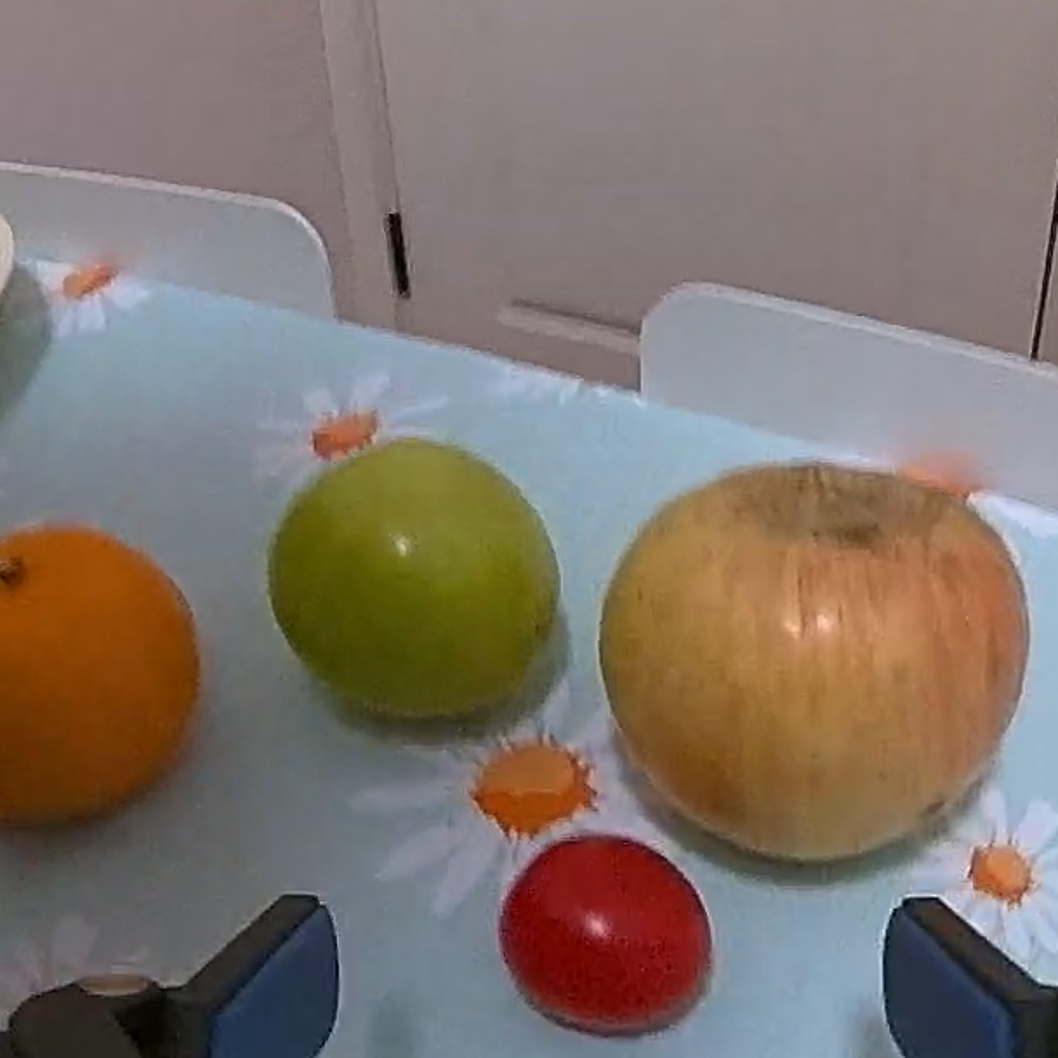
Hey, quick one: is the cherry tomato located at 607,923 or the green apple located at 405,570 the smaller object in real life? the cherry tomato
To reach the green apple located at 405,570, which vertical direction in the picture must the cherry tomato located at 607,923 travel? up
To place the cherry tomato located at 607,923 at the green apple located at 405,570, which direction across the image would it travel, left or right? left
